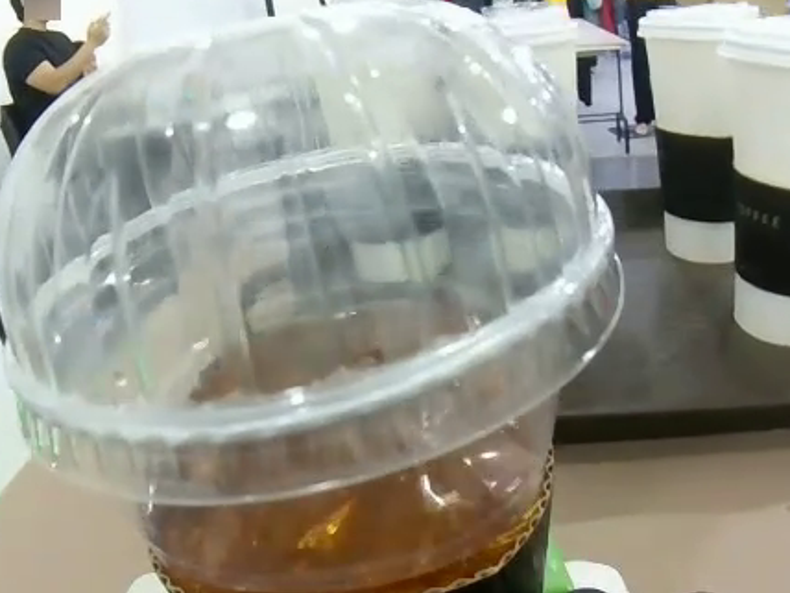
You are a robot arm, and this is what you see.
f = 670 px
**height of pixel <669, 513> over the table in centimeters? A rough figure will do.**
Pixel <669, 513> is 0cm above the table.

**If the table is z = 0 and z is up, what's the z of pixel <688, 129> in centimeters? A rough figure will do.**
Pixel <688, 129> is 10cm above the table.

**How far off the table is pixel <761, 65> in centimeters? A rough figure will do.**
Pixel <761, 65> is 16cm above the table.

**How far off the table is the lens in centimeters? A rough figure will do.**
The lens's height over the table is 21cm.

